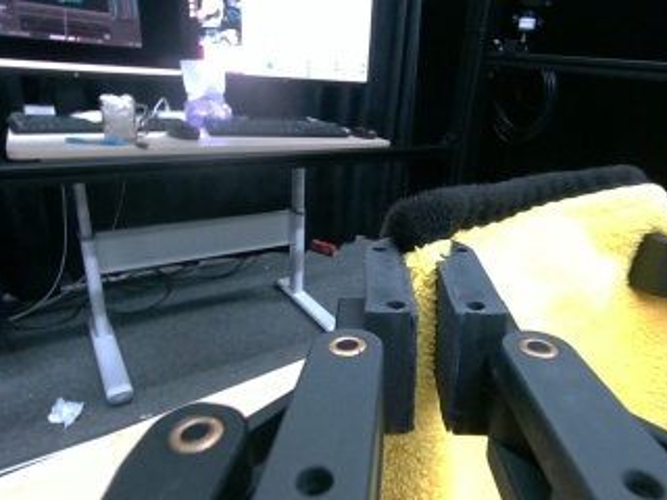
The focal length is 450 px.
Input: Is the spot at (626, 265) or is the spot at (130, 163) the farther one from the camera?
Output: spot at (130, 163)
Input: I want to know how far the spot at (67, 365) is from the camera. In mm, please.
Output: 1493
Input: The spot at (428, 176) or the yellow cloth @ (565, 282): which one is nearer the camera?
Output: yellow cloth @ (565, 282)
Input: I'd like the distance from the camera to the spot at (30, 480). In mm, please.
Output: 409
